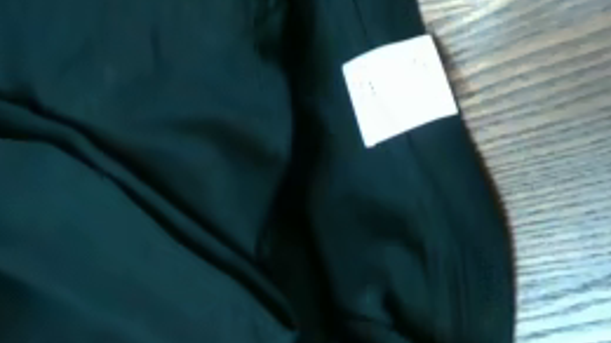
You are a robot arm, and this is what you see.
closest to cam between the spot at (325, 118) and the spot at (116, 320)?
Closer: the spot at (325, 118)
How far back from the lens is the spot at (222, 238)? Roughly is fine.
Somewhere near 25 centimetres.
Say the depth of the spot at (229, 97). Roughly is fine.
The depth is 24 centimetres.
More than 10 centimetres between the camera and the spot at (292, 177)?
yes
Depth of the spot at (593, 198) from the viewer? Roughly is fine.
Looks like 22 centimetres.
